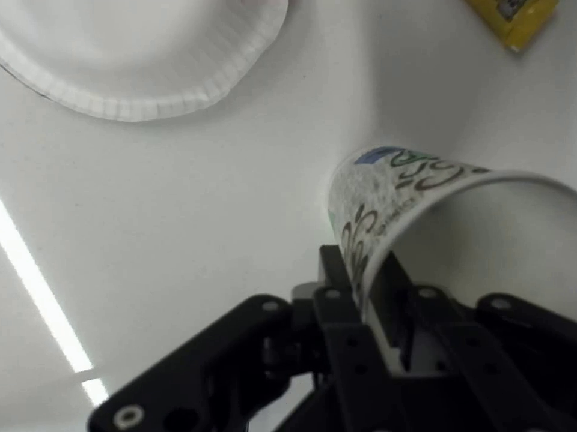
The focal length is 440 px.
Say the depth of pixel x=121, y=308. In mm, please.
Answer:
257
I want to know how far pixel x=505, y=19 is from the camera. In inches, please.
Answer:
8.5
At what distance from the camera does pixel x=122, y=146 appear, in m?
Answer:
0.223
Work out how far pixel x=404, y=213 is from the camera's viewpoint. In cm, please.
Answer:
14.1
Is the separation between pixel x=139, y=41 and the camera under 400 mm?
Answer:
Yes
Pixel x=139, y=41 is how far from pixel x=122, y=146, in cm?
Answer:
6.1
